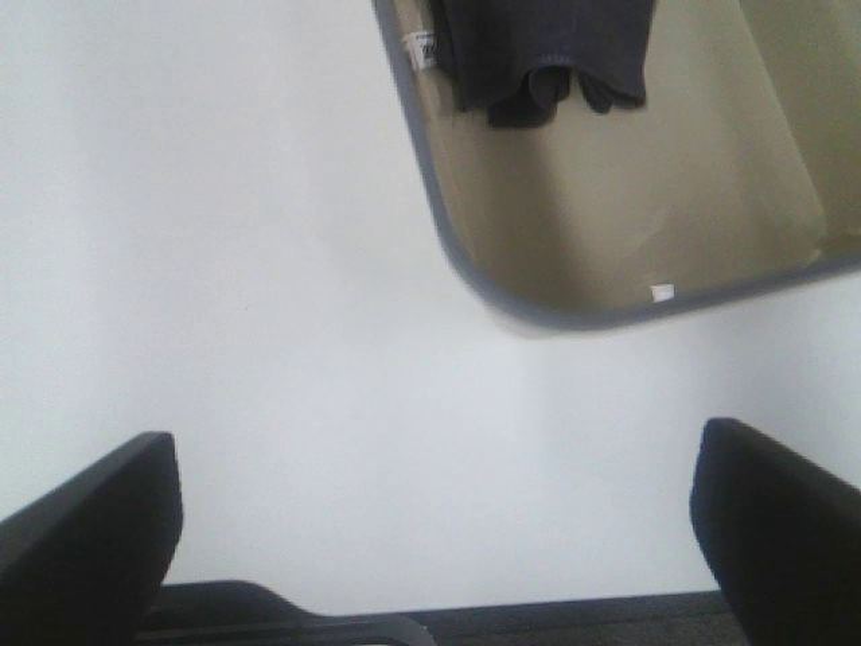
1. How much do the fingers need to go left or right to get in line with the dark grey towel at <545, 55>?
right by 2.8 inches
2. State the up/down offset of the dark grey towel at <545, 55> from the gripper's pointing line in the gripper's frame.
up by 2.5 inches
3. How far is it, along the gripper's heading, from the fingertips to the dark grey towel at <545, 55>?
12.2 inches
